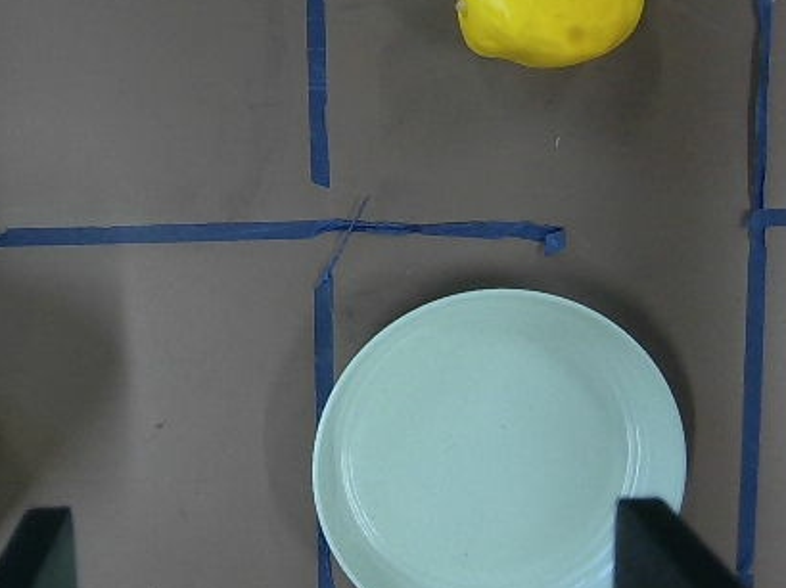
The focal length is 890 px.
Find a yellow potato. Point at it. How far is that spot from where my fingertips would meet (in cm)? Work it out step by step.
Where the fingertips would meet: pixel (339, 528), depth ~ 16.0 cm
Yellow potato: pixel (553, 0), depth ~ 41.9 cm
Forward = object depth - fingertip depth = 41.9 - 16.0 = 25.9 cm
Right of the fingertips ~ 11.8 cm
Down from the fingertips ~ -15.2 cm
Total distance = sqrt(forward**2 + right**2 + down**2) = sqrt(25.9**2 + 11.8**2 + (-15.2)**2) = 32.3 cm
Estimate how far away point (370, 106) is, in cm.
47.9
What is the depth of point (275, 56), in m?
0.478
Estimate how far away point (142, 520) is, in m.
0.505
